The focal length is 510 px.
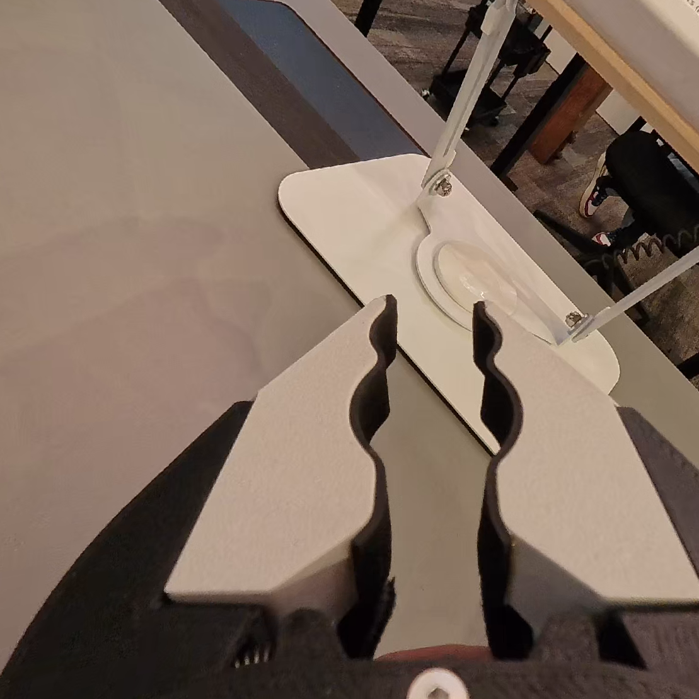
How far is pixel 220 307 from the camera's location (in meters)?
0.243

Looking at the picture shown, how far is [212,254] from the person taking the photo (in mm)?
258

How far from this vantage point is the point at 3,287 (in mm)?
213

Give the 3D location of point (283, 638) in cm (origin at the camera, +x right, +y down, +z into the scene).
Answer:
(-0.7, 3.3, 6.0)

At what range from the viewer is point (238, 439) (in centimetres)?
9.1

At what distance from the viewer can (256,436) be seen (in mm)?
90

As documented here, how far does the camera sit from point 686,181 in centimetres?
155.0

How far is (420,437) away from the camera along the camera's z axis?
0.244 m

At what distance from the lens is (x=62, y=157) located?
25.8cm

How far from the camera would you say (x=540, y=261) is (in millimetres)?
383

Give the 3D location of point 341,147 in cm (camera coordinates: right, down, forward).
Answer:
(0.0, -13.7, 35.5)

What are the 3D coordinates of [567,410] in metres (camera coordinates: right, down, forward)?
(0.041, 0.011, 0.088)
